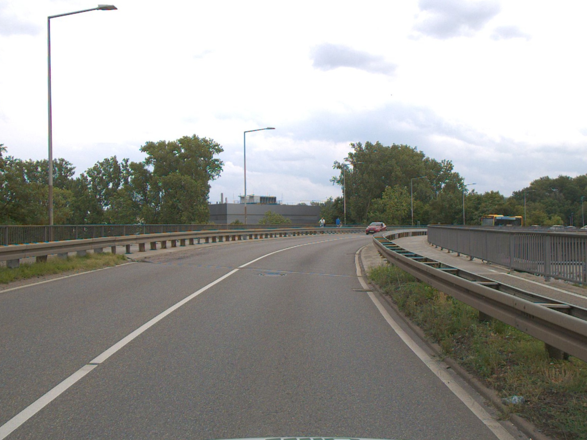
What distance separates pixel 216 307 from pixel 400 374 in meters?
4.73

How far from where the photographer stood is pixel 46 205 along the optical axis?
887 inches

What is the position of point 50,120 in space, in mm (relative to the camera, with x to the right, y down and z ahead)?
(-8999, -3517, 22001)

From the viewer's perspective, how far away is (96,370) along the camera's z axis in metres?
6.03

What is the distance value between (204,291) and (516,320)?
298 inches

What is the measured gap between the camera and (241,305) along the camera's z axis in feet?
34.9

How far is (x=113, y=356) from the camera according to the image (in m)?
6.57

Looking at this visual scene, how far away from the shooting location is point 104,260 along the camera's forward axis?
17440mm

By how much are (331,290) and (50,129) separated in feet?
46.0

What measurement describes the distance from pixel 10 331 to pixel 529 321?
6338 mm

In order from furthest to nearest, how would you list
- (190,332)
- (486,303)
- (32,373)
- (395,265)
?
1. (395,265)
2. (190,332)
3. (486,303)
4. (32,373)

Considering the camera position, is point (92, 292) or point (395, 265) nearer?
point (92, 292)

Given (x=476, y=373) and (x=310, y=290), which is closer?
(x=476, y=373)

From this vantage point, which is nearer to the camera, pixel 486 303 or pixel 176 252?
pixel 486 303

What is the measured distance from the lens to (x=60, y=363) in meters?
6.25

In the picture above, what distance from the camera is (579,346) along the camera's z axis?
4790mm

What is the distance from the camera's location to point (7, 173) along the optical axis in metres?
22.1

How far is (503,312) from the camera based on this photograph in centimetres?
646

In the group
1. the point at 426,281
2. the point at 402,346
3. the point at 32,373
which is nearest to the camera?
the point at 32,373

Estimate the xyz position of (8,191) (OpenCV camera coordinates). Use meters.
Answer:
(-10.55, -1.02, 21.94)

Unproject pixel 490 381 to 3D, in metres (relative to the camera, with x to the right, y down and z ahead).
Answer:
(1.81, 1.42, 5.56)

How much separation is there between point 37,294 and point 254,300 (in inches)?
162

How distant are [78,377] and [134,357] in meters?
0.90
